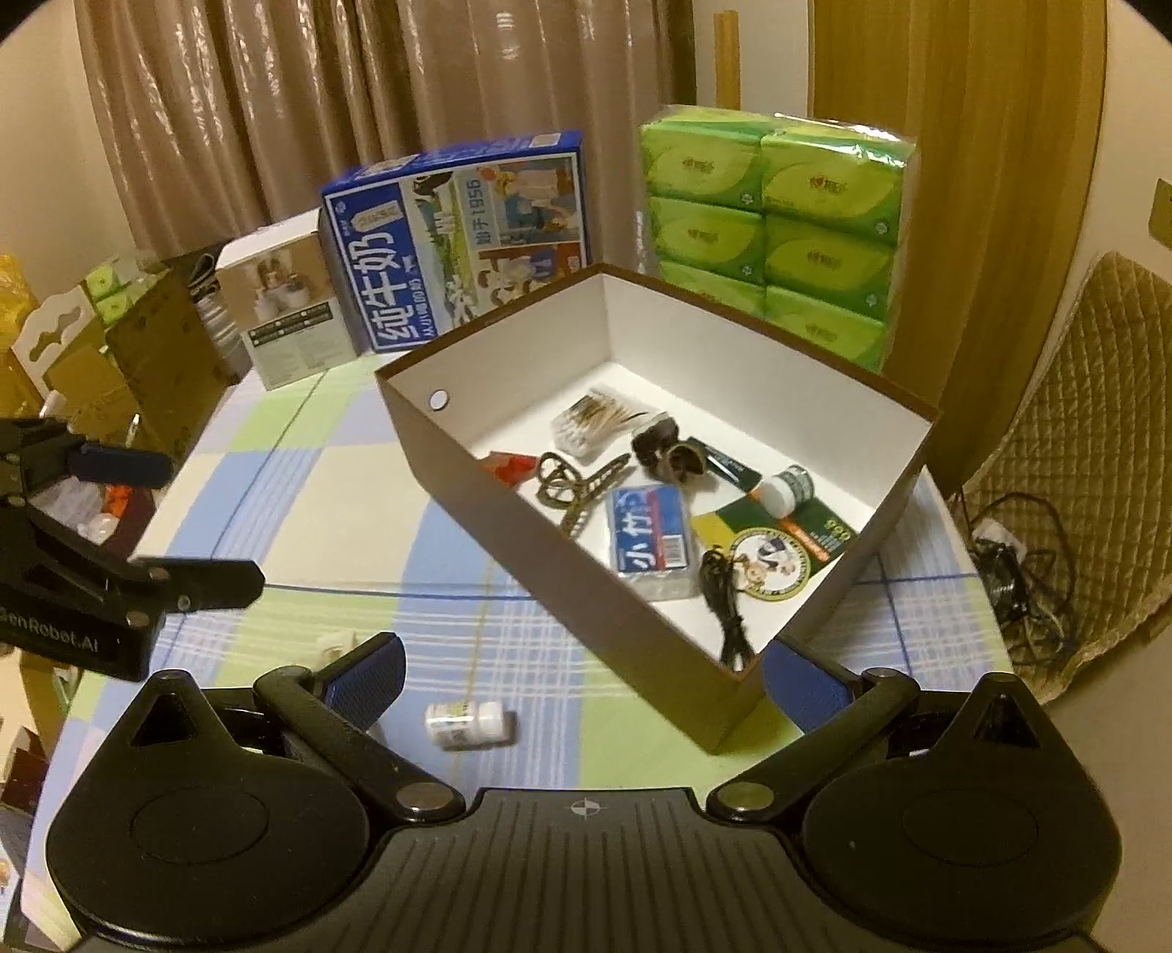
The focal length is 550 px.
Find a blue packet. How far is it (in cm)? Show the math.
Location: (651, 539)
Endpoints: (609, 548), (691, 539)
Size in pixels = √((691 - 609)² + (548 - 539)²) = 82 px
Actual size ≈ 5.6 cm
Depth = focal length · actual size / size in pixels = 550 · 5.6 / 82 = 37.6 cm
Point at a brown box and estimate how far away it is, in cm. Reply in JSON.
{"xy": [586, 586], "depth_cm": 28.6}
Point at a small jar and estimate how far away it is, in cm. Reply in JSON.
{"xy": [784, 487], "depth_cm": 39.4}
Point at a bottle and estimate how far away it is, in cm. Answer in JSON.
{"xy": [466, 723], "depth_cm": 30.3}
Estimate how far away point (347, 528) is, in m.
0.454
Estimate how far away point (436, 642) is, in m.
0.374
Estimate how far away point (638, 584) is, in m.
0.362
